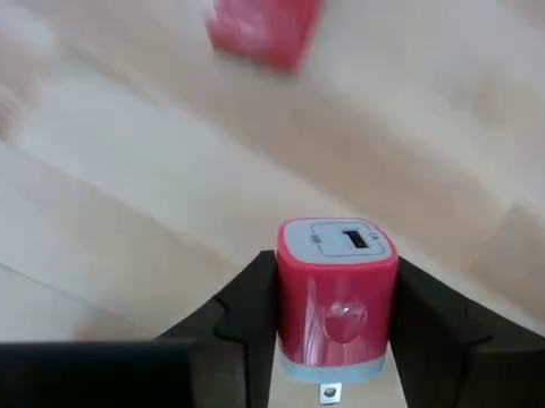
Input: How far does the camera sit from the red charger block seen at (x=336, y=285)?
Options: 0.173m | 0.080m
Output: 0.080m
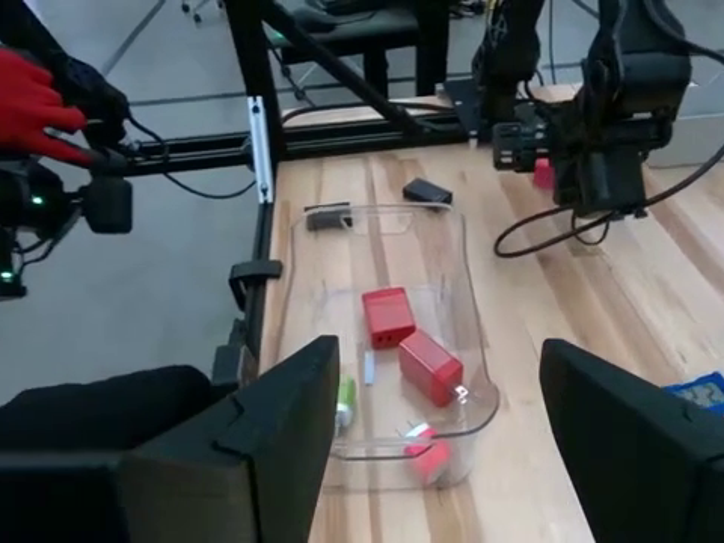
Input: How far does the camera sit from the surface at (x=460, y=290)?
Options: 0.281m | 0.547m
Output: 0.547m
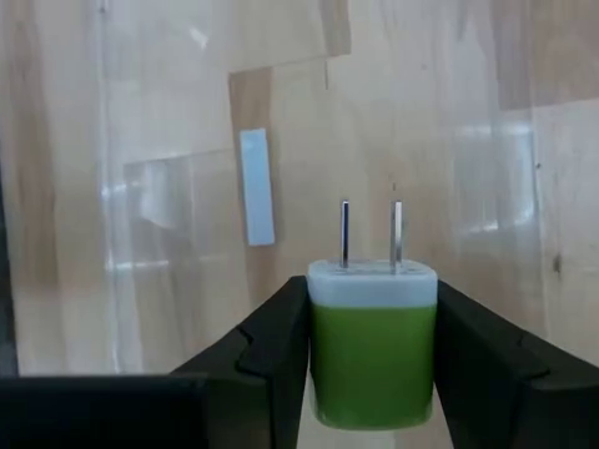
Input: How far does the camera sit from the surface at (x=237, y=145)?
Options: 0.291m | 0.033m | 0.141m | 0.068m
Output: 0.141m
